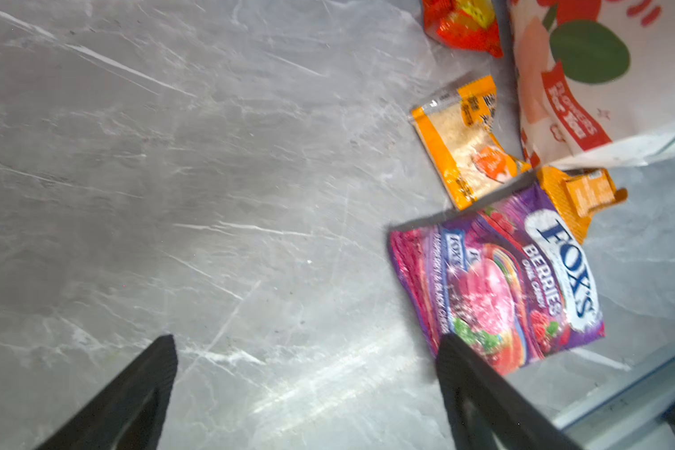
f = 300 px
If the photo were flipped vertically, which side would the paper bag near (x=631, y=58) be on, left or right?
right
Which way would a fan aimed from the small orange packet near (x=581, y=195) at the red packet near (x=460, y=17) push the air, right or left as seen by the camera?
left
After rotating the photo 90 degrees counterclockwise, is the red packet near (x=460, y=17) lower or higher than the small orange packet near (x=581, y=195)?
lower
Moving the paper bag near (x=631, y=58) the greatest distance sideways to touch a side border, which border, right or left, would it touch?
left
